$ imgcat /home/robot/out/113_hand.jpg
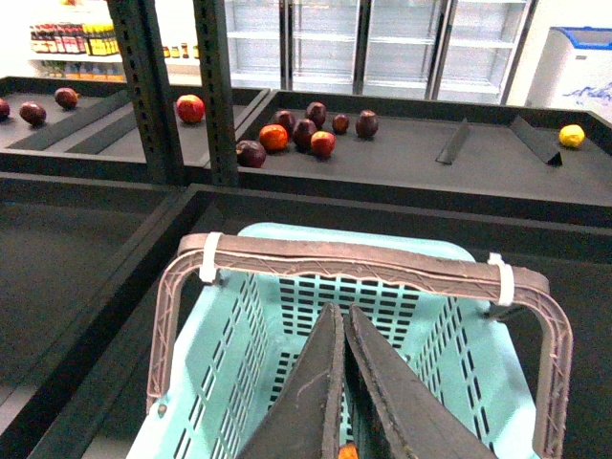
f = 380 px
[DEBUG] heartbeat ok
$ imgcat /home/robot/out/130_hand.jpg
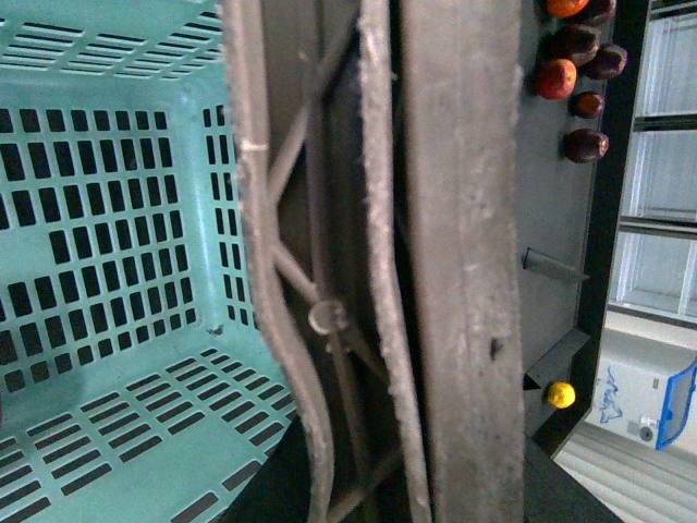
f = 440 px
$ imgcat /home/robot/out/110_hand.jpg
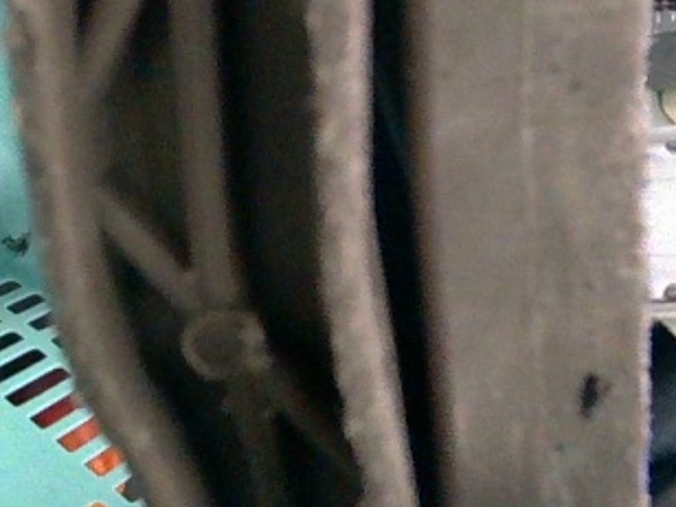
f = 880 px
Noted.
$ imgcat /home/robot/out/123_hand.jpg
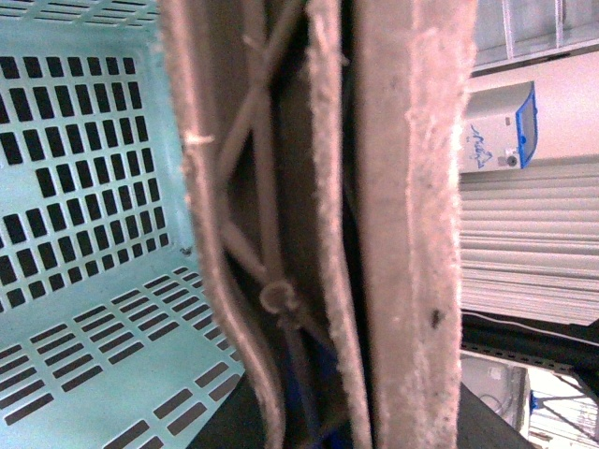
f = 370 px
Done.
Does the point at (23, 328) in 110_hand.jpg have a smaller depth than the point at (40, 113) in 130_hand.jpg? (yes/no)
No.
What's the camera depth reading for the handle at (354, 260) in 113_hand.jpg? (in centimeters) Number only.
25.7
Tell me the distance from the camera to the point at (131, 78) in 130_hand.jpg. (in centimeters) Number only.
26.7
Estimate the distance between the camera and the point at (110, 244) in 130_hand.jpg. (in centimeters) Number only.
26.2
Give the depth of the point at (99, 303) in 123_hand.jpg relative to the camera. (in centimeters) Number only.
13.5
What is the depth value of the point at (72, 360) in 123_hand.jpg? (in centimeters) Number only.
11.0
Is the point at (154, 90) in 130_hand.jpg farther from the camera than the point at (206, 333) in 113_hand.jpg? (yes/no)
No.
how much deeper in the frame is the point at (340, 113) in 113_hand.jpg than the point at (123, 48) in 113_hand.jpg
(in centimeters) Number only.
80.5
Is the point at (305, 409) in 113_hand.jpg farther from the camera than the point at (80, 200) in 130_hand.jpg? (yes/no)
No.
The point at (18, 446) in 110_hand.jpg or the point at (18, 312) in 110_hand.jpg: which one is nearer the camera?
point at (18, 446) in 110_hand.jpg
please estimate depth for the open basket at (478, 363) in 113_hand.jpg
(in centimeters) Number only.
34.8
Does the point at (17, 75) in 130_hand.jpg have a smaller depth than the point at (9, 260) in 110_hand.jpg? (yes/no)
Yes.
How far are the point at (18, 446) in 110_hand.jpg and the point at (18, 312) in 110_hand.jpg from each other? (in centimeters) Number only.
7.5
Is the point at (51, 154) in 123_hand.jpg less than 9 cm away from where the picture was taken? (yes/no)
No.
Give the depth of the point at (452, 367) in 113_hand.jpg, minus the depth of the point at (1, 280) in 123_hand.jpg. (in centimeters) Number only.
28.4
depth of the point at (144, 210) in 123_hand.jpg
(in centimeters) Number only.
14.3
